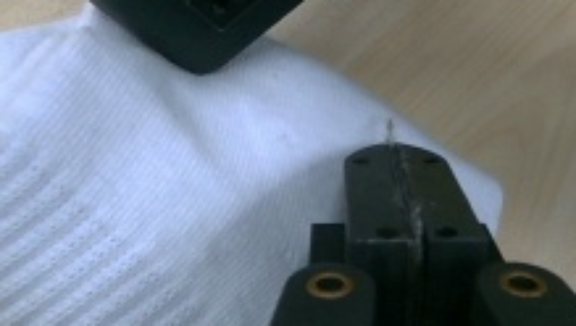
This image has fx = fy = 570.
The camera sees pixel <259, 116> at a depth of 0.11 m.
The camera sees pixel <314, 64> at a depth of 0.10 m.
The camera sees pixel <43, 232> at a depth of 0.09 m.
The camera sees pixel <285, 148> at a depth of 0.10 m.
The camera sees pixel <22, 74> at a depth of 0.09 m.
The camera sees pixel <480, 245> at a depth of 0.07 m.
